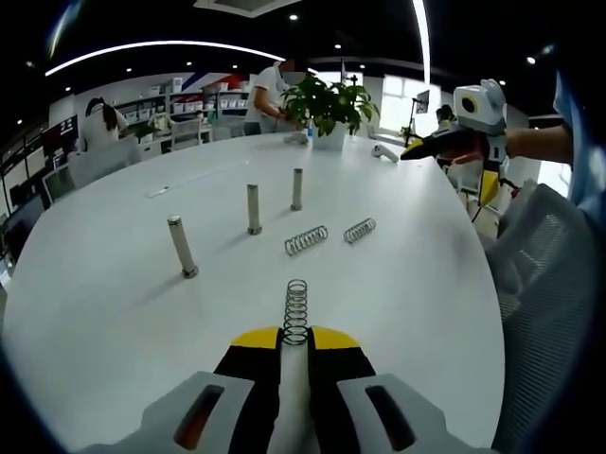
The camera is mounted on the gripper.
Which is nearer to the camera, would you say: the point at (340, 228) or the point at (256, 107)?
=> the point at (340, 228)
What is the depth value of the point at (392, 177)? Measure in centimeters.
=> 49.1 centimetres
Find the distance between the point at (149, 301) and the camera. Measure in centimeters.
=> 13.0 centimetres
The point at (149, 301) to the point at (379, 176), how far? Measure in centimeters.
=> 53.6 centimetres
